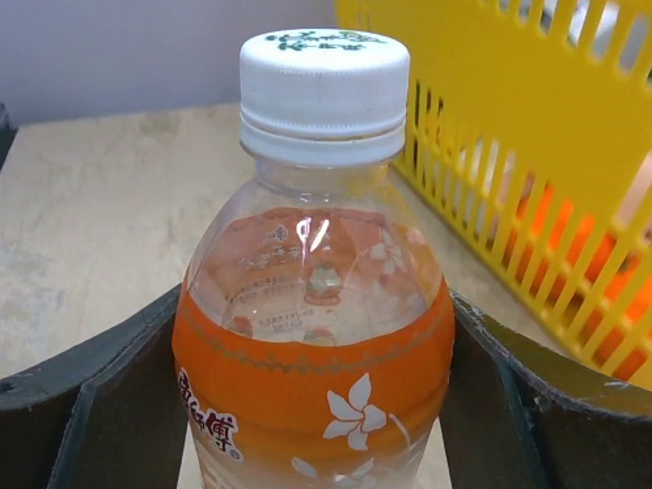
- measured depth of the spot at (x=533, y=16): 25.0 centimeters.
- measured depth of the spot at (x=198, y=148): 51.0 centimeters.
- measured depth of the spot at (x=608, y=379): 8.2 centimeters.
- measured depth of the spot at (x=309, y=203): 10.5 centimeters.
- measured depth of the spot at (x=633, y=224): 24.3 centimeters.
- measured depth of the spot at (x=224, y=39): 55.8 centimeters.
